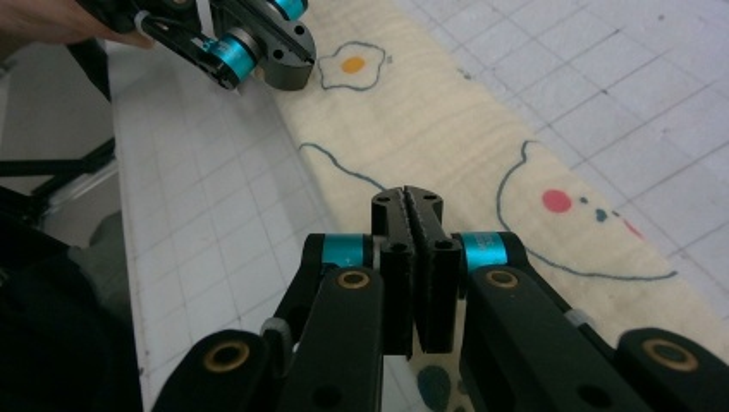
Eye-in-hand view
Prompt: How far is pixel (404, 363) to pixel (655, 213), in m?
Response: 0.091 m

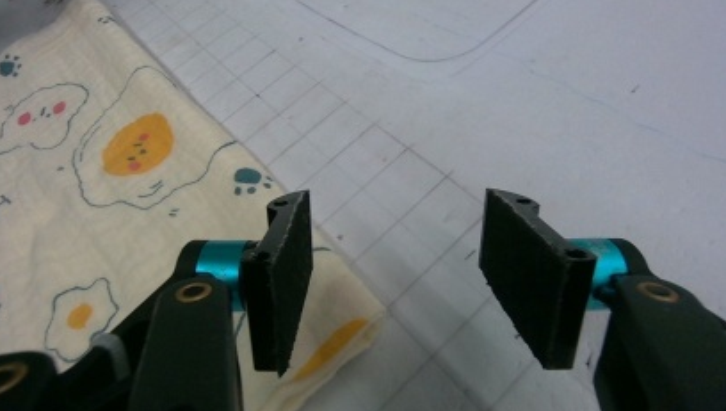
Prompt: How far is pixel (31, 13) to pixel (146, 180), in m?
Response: 0.236 m

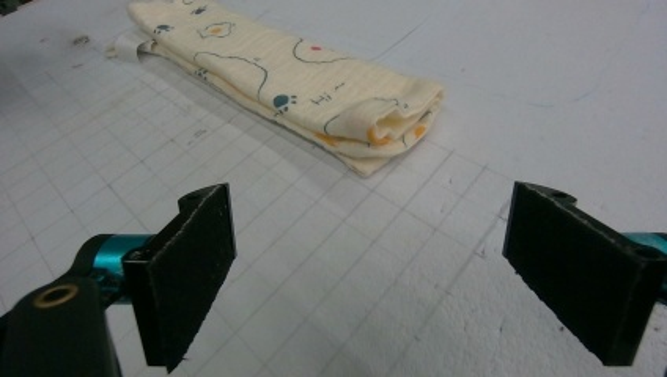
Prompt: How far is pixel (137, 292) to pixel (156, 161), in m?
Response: 0.177 m

